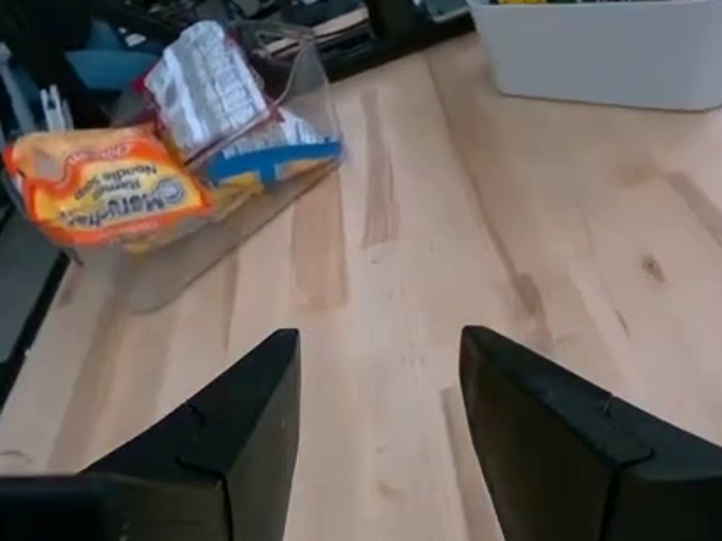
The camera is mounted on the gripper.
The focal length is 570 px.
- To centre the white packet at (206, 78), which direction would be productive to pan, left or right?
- Left
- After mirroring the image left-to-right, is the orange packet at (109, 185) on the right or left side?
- Right
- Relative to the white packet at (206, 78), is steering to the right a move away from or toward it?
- Away from
